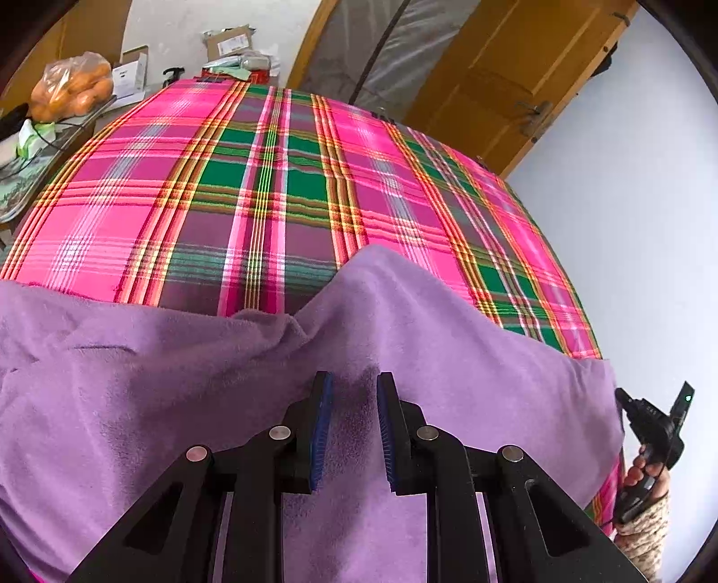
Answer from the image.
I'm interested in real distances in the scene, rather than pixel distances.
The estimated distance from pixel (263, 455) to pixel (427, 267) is 196mm.
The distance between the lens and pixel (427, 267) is 229mm.
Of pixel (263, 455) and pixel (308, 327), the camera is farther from pixel (308, 327).
